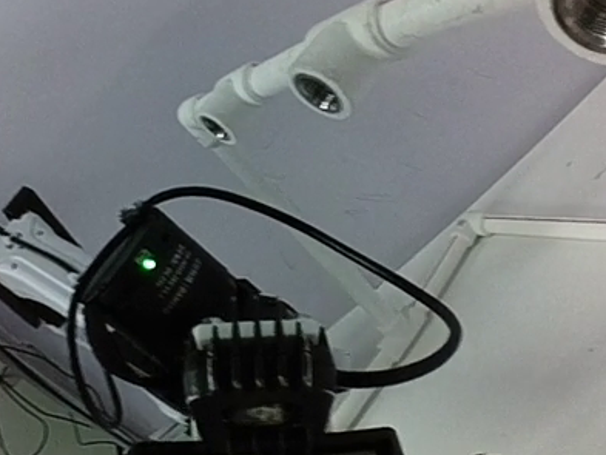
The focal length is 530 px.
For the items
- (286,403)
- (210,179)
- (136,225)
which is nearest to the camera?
(286,403)

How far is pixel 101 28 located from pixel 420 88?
1.439 ft

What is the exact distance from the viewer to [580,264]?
546mm

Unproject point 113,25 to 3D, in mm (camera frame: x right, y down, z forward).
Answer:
(-240, -254, 609)

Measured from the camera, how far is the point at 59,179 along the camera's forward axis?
665 millimetres

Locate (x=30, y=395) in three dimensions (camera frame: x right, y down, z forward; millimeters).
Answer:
(-476, 293, 813)

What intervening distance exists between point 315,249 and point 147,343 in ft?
1.288

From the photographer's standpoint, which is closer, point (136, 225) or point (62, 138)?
point (136, 225)

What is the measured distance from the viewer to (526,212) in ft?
2.219

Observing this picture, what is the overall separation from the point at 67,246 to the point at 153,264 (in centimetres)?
26.6

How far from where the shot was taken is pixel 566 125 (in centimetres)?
74.0

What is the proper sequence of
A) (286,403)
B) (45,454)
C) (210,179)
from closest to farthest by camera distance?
(286,403)
(210,179)
(45,454)

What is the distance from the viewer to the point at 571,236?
0.585 metres

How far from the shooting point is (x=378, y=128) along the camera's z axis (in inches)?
28.69

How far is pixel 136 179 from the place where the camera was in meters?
0.686

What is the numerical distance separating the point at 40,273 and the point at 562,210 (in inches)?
23.54

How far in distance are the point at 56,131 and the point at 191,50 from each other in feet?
0.685

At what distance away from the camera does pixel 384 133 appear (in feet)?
2.405

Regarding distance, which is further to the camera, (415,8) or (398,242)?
(398,242)

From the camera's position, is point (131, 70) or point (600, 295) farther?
point (131, 70)

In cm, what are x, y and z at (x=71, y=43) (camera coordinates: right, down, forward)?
(-29.5, -23.2, 60.5)

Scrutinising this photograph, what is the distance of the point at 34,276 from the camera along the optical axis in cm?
40.4

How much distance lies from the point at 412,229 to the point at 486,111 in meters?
0.211
